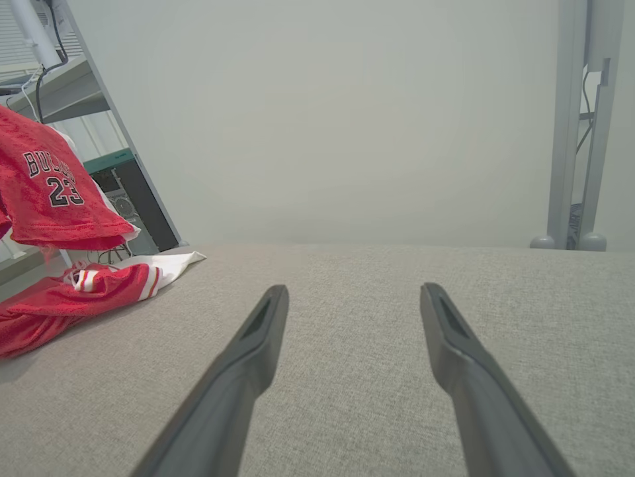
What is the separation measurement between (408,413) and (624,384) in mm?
113

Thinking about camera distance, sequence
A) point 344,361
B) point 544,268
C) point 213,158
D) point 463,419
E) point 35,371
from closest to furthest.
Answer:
point 463,419 → point 344,361 → point 544,268 → point 35,371 → point 213,158

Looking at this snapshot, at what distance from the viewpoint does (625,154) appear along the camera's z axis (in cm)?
42.8

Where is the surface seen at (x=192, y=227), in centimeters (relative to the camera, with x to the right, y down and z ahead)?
(-36.4, -3.2, 99.1)

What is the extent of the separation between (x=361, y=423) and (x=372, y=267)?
182 mm

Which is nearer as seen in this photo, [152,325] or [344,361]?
[344,361]

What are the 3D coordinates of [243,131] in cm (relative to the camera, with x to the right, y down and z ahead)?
(-16.2, -23.4, 73.3)

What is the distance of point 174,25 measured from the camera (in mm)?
680

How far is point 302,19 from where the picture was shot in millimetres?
556

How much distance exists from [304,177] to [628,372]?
625 millimetres

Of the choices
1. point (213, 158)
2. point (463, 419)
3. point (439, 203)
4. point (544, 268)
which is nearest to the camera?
point (463, 419)

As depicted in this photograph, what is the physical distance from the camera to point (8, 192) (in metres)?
0.334

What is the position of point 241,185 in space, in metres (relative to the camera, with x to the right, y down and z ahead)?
(-0.183, -0.128, 0.814)

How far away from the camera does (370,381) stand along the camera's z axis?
198mm

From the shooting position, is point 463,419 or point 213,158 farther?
point 213,158

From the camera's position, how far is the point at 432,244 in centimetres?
64.3

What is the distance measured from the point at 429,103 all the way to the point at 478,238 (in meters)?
0.261

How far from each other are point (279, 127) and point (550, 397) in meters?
0.642

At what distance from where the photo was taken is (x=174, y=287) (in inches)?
16.12

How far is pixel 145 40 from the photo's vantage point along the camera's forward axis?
732 millimetres

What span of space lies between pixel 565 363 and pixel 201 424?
0.650 feet

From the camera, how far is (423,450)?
0.152m

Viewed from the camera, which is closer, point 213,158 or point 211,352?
point 211,352
